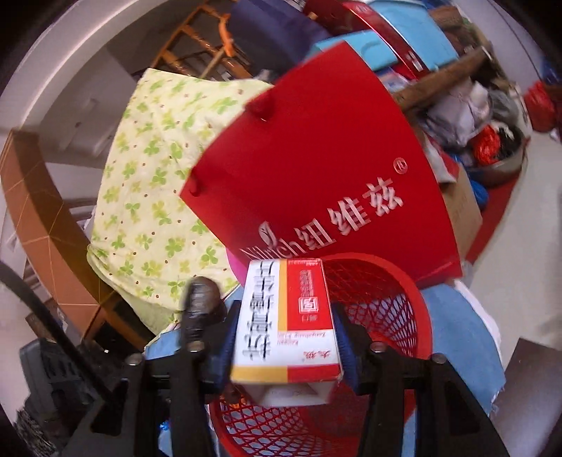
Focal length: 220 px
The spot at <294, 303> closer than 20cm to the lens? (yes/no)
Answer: Yes
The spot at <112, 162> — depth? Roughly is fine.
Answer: Depth: 93cm.
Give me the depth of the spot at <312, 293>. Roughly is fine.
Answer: Roughly 12cm from the viewpoint.
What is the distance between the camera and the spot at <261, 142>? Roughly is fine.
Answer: It's about 19cm away.
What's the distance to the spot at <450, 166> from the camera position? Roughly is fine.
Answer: Its depth is about 52cm.
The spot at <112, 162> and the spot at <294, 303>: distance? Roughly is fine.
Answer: Approximately 145cm.
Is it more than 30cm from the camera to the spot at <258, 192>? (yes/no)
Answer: No
